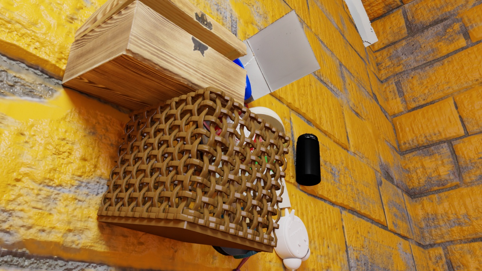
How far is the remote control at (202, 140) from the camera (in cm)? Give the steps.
Edge pixels: (206, 121), (201, 159)
Physical size across the view ≈ 9.3 cm
Apparent size = √((206 − 201)² + (159 − 121)²) = 38 px
Focal length ≈ 350 px
Distance from the camera = focal length × physical size ÷ apparent size = 350 × 9.3 ÷ 38 = 85.7 cm
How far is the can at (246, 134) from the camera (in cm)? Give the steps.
Edge pixels: (215, 128), (267, 157)
Physical size across the view ≈ 16.2 cm
Apparent size = √((267 − 215)² + (157 − 128)²) = 60 px
Distance from the camera = focal length × physical size ÷ apparent size = 350 × 16.2 ÷ 60 = 94.5 cm
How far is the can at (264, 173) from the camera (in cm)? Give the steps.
Edge pixels: (266, 155), (243, 194)
Physical size across the view ≈ 12.3 cm
Apparent size = √((266 − 243)² + (194 − 155)²) = 45 px
Distance from the camera = focal length × physical size ÷ apparent size = 350 × 12.3 ÷ 45 = 95.7 cm
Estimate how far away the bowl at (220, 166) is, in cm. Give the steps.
Edge pixels: (222, 151), (236, 187)
Physical size across the view ≈ 9.8 cm
Apparent size = √((236 − 222)² + (187 − 151)²) = 39 px
Distance from the camera = focal length × physical size ÷ apparent size = 350 × 9.8 ÷ 39 = 87.9 cm
